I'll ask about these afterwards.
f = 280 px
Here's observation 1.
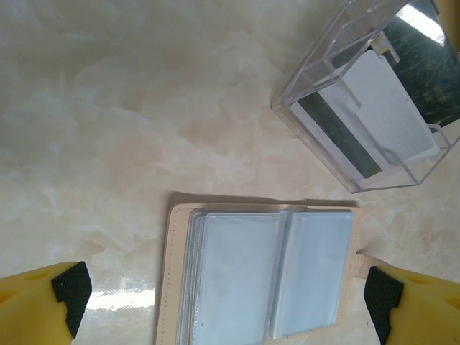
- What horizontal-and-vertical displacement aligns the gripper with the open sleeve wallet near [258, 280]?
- 2.2 centimetres right, then 8.2 centimetres down
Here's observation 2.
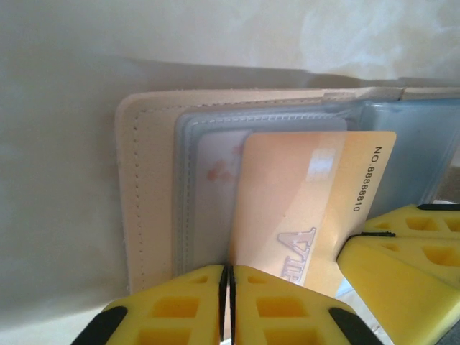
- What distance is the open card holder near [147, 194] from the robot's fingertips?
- approximately 4.1 centimetres
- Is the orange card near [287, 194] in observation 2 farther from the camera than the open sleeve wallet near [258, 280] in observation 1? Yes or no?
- no
